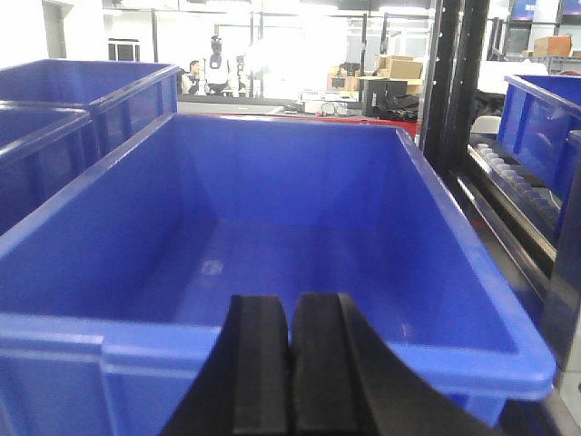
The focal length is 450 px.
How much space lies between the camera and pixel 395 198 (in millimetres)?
598

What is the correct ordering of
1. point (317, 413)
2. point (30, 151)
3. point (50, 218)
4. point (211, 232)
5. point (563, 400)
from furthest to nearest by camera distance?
point (211, 232), point (30, 151), point (563, 400), point (50, 218), point (317, 413)

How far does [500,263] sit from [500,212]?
0.552 ft

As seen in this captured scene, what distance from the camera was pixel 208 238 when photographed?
66.3 centimetres

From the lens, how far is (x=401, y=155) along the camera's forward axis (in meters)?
0.588

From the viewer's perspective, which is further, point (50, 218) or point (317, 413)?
point (50, 218)

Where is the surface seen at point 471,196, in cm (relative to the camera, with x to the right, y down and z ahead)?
(34.4, -1.4, 85.5)

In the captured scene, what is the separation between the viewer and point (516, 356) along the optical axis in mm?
245

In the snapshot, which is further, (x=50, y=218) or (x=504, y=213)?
(x=504, y=213)

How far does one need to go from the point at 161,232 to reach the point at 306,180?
226 millimetres

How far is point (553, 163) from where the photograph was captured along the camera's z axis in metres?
0.851

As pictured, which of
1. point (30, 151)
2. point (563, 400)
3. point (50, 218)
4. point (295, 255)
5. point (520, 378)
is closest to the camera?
point (520, 378)

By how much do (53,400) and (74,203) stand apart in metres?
0.174

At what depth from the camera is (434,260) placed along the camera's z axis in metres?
0.412

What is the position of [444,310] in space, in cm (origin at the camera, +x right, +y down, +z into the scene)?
(12.7, 8.7, 37.2)

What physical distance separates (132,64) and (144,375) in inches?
39.52

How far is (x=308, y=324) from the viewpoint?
9.9cm

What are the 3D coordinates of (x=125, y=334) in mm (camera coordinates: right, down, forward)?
(-91, 72, 251)

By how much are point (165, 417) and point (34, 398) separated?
8.2 cm

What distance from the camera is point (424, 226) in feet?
1.484

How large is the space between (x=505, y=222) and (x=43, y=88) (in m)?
1.061

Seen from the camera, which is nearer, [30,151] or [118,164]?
[118,164]

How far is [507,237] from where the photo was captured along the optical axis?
72.4cm
